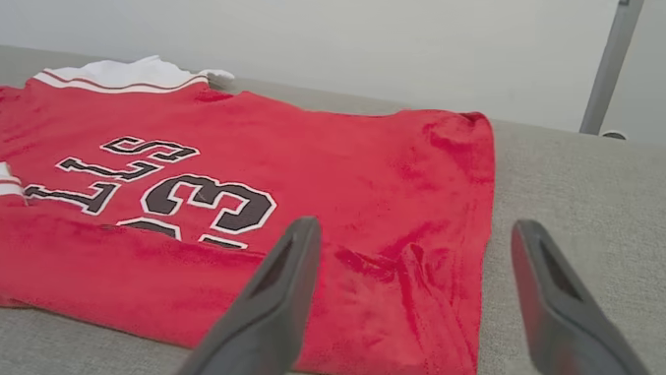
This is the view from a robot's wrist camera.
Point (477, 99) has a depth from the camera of 72 centimetres.
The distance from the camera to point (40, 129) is 41 centimetres.
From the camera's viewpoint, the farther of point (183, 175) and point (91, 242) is point (183, 175).
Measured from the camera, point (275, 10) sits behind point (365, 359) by 48 centimetres.
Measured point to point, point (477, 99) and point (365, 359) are 56 centimetres apart.
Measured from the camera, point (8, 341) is 27 centimetres away.
